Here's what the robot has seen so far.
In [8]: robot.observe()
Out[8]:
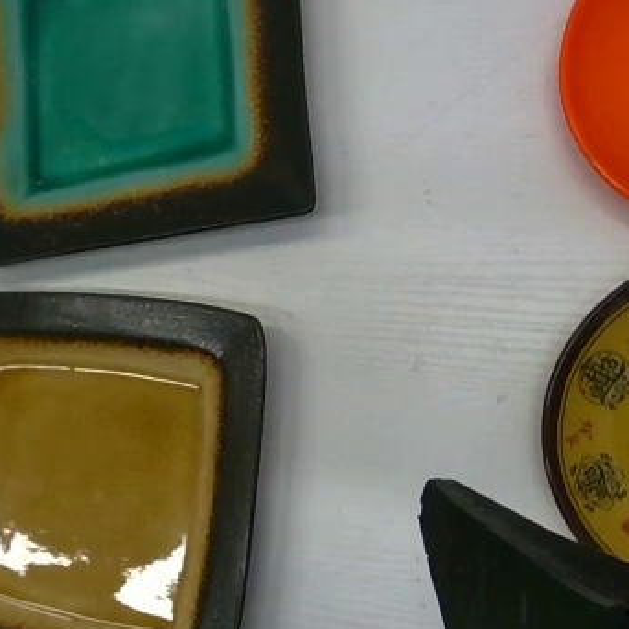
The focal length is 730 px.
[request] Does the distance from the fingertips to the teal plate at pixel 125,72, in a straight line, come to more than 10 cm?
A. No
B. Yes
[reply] B
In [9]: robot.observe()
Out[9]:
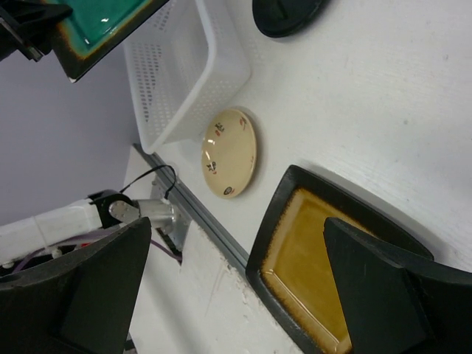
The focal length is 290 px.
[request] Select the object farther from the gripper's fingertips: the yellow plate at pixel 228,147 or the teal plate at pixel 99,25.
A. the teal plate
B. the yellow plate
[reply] A
